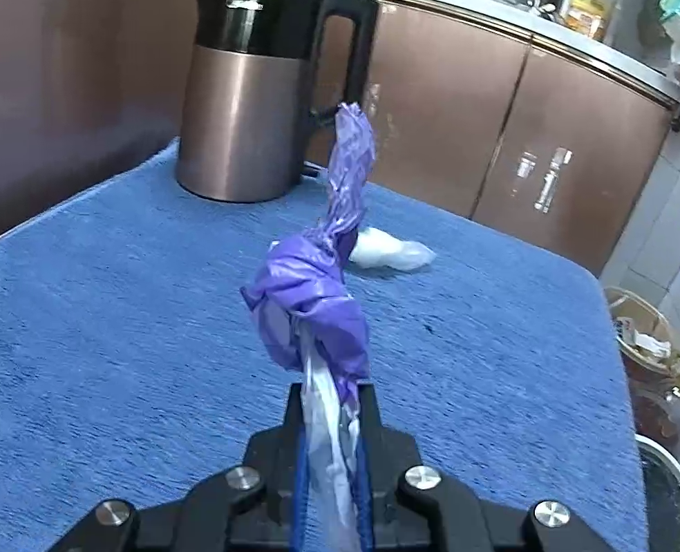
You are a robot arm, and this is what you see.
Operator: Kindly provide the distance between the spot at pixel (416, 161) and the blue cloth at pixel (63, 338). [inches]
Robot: 44.8 in
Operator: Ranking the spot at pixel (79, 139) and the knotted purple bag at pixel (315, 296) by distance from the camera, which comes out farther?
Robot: The spot at pixel (79, 139)
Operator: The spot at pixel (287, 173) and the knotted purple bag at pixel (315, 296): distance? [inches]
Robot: 14.8 in
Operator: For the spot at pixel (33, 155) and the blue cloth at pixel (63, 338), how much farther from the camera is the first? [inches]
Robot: 4.6 in
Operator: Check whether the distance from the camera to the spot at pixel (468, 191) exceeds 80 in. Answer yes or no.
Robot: No
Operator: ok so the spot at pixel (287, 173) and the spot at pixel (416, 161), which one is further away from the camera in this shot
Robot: The spot at pixel (416, 161)
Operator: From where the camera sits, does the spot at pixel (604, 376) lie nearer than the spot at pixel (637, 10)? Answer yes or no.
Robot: Yes
